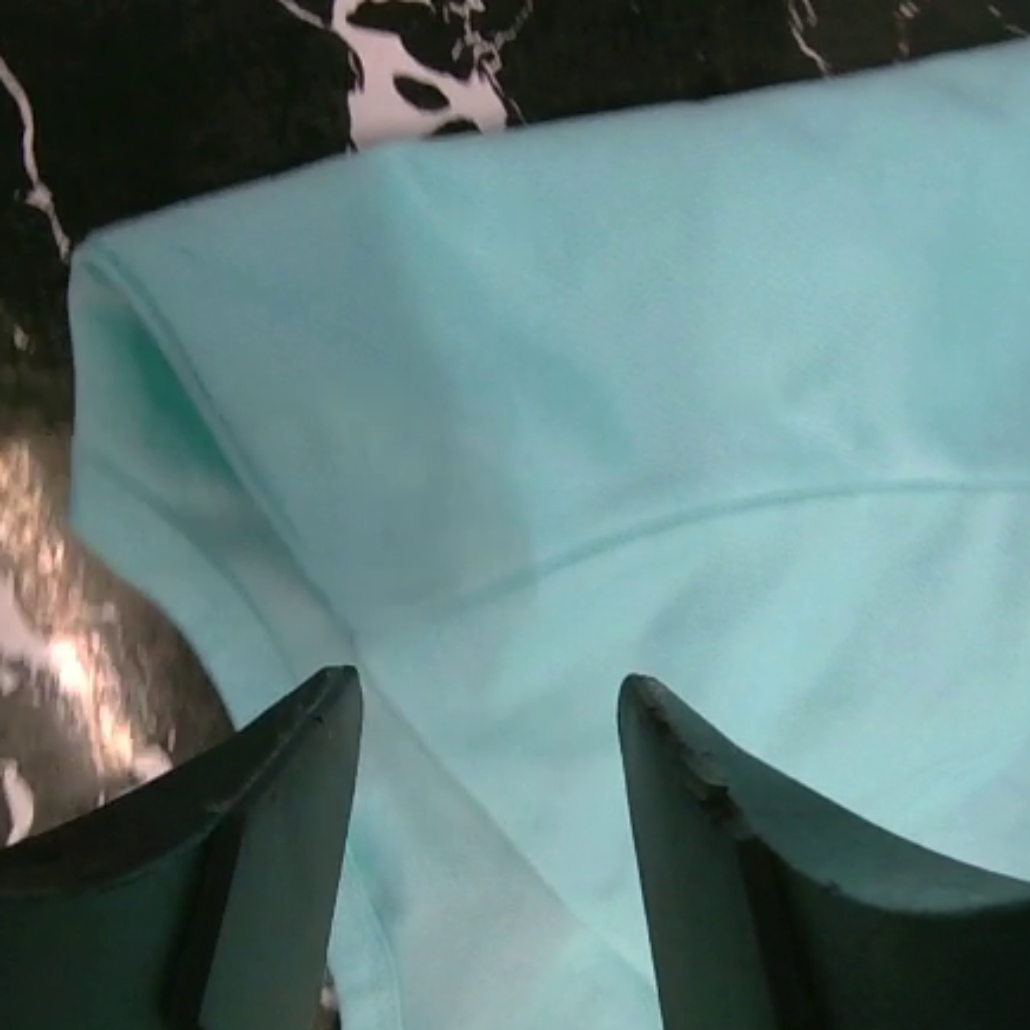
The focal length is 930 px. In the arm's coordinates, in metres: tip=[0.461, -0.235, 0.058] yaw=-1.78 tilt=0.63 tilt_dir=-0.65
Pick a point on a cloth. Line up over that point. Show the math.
Cloth: pixel (825, 403)
Where the gripper would land: (434, 618)
Offset right in the image ~ 0.082 m
Offset up in the image ~ 0.041 m
Image right, in the arm's axes = (cos(yaw), sin(yaw)) = (cos(-1.78), sin(-1.78)) = (-0.208, -0.978)
Image up, in the arm's axes = (-sin(yaw), cos(yaw)) = (0.978, -0.208)
Move = offset right * image right + offset up * image up = 0.082 * (-0.208, -0.978) + 0.041 * (0.978, -0.208) = (0.023, -0.089) m
Target = tip + move = (0.461, -0.235) + (0.023, -0.089) = (0.484, -0.324) m
Length of the move = sqrt(0.023**2 + (-0.089)**2) = 0.092 m
Lined up before the move (within 0.02 m)? 0.092 >= 0.02, so no
